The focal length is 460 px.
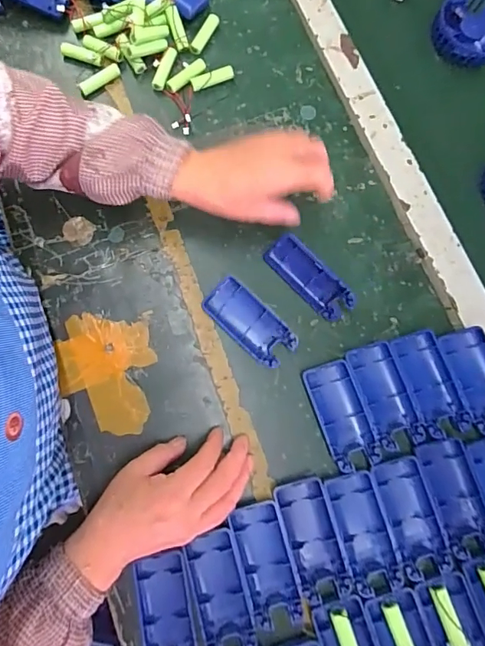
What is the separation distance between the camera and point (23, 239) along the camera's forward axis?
44.9 cm

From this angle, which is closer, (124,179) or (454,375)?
(124,179)

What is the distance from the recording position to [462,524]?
0.475 m

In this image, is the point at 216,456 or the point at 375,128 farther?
the point at 375,128

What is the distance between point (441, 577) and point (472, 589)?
27 millimetres

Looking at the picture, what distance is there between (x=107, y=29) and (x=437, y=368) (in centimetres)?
50.7

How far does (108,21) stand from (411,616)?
0.651 meters

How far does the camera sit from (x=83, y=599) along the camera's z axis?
387 mm

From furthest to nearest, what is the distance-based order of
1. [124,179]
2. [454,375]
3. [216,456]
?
[454,375]
[216,456]
[124,179]

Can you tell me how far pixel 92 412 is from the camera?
446 millimetres

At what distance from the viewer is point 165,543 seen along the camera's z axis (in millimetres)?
409

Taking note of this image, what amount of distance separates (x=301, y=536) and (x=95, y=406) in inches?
8.63

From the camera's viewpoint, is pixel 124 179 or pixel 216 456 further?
pixel 216 456

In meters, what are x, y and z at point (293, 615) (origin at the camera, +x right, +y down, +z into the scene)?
(0.036, 0.238, 0.443)

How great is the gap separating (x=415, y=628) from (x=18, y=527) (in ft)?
1.122

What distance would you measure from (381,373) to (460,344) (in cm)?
8.4

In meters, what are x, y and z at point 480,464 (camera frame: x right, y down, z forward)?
(0.209, 0.120, 0.480)

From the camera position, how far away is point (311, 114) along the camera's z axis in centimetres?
50.2

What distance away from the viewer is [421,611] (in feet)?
1.509

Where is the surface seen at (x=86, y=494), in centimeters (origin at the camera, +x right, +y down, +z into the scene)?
(-14.8, 15.5, 44.3)

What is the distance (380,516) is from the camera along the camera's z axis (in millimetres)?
468

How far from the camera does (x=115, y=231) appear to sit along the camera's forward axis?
463 millimetres

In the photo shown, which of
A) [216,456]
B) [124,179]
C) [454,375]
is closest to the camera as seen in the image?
[124,179]
